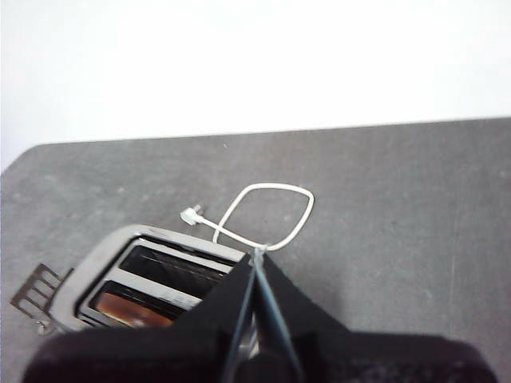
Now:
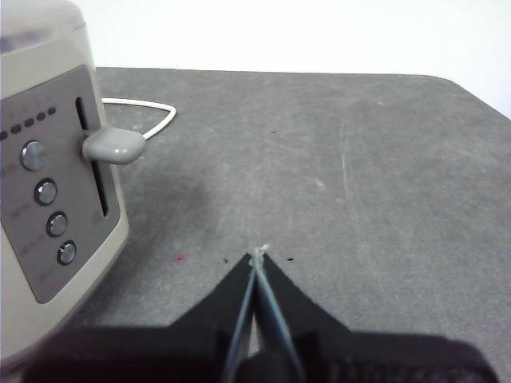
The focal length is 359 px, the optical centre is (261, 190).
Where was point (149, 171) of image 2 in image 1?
[301, 273]
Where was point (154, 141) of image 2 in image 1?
[301, 237]
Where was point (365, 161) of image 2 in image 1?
[473, 267]
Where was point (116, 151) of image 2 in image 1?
hidden
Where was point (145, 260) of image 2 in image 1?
hidden
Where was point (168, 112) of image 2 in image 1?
[308, 198]
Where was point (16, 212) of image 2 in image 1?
out of view
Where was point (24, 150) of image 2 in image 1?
hidden
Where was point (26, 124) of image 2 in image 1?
hidden
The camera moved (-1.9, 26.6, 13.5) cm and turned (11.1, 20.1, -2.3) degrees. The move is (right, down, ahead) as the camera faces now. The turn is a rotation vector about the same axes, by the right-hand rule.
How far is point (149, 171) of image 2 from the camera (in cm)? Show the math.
Match in image 1: (301, 273)
Lens distortion: small
With the camera's turn undone = (301, 273) rotated by (-11.1, -20.1, 2.3) degrees = (166, 354)
Parallax in y = 354 - 171 = 183 px
Pixels from centre = 354 - 190 = 164 px
Depth = (focal length * move down - pixels from centre * move ahead) / parallax = (359 * 26.6 - 164 * 13.5) / 183 = (9549.4 - 2214) / 183 = 7335.4 / 183 = 40.1 cm
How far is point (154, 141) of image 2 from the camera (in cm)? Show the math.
Match in image 1: (301, 237)
Lens distortion: small
With the camera's turn undone = (301, 237) rotated by (-11.1, -20.1, 2.3) degrees = (168, 312)
Parallax in y = 312 - 141 = 171 px
Pixels from centre = 312 - 190 = 122 px
Depth = (focal length * move down - pixels from centre * move ahead) / parallax = (359 * 26.6 - 122 * 13.5) / 171 = (9549.4 - 1647) / 171 = 7902.4 / 171 = 46.2 cm
